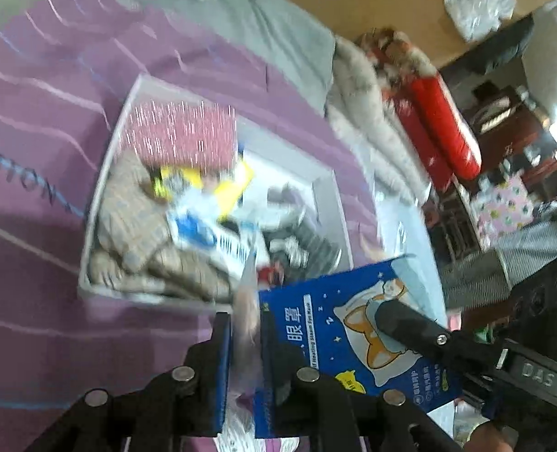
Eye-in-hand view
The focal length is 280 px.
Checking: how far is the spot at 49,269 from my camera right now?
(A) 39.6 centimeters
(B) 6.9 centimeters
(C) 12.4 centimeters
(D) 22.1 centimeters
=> (C)
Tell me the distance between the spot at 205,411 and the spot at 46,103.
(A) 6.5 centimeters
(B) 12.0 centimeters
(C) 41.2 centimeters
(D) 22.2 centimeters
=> (D)
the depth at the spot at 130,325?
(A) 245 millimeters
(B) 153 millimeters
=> (B)
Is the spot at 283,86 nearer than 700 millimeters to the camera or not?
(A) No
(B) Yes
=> (B)
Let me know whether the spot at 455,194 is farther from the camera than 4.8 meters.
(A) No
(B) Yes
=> (A)
